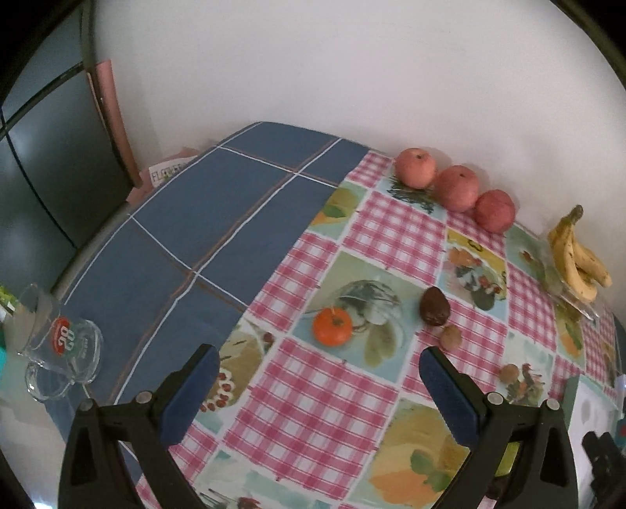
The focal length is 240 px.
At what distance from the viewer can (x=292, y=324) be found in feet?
0.75

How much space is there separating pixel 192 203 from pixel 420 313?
0.34m

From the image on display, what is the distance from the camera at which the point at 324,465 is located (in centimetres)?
16.0

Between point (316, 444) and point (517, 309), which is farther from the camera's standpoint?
point (517, 309)

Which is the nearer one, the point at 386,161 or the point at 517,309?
the point at 517,309

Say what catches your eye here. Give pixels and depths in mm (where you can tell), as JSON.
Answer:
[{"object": "glass mug", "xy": [59, 345]}, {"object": "dark avocado", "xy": [434, 306], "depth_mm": 219}, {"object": "bananas", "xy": [579, 259]}, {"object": "checked cloth", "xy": [313, 392], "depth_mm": 197}, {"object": "tangerine", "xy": [333, 326], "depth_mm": 203}, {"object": "small brown fruit", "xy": [451, 337], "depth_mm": 208}]

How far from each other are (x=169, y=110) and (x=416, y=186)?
0.81 metres

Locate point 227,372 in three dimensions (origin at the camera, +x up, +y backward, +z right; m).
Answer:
(-0.090, -0.200, -0.083)

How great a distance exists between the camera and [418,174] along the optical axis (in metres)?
0.33

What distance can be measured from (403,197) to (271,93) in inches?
14.71

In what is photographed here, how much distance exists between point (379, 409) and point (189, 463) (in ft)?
0.61

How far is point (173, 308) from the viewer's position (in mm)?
227

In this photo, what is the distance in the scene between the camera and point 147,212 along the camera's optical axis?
30.2 cm

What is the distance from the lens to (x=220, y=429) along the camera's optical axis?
17.0 cm

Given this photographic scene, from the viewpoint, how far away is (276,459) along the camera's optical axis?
161 mm

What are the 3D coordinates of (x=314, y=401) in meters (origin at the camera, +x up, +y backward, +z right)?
(-0.111, -0.192, -0.002)

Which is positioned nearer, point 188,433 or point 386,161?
point 188,433

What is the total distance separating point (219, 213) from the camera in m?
0.30
